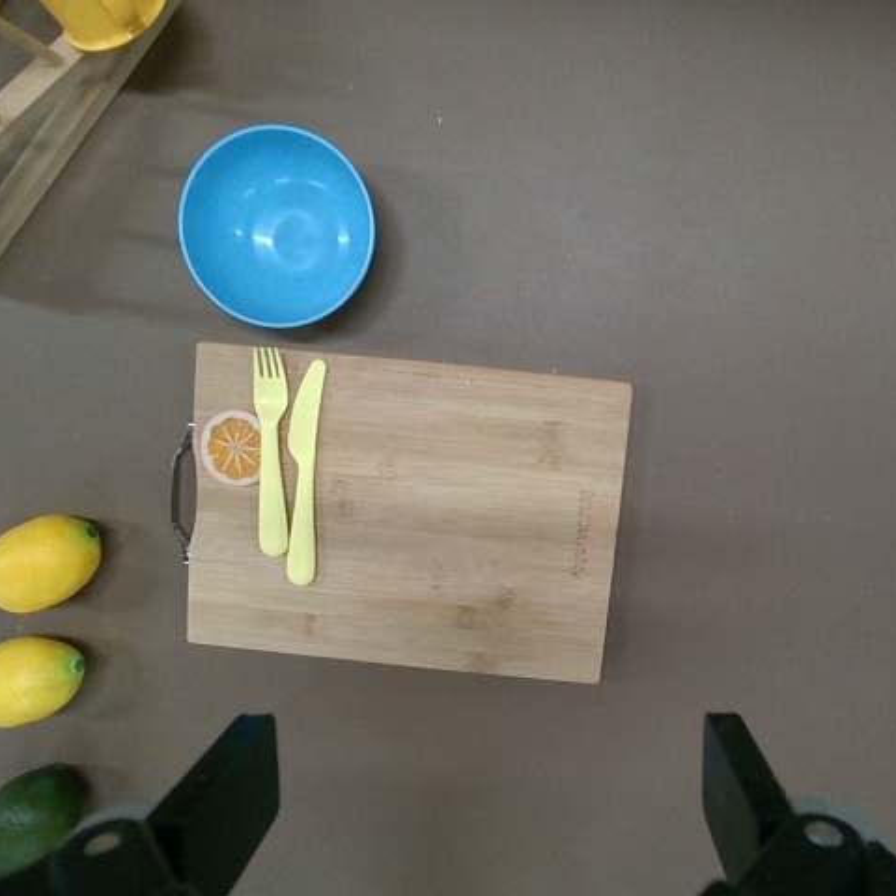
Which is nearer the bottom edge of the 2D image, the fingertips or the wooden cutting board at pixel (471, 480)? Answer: the fingertips
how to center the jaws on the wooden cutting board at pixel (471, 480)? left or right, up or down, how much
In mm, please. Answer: 41 mm to the left and 9 mm up
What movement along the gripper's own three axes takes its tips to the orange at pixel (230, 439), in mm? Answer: 223 mm to the left, 40 mm up and 387 mm forward
